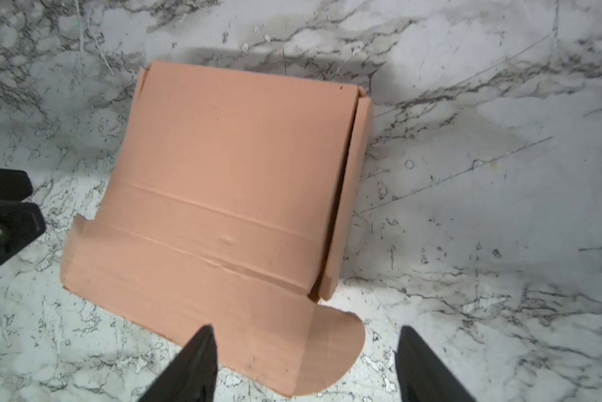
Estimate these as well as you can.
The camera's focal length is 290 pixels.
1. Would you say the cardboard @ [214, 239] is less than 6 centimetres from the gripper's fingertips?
No
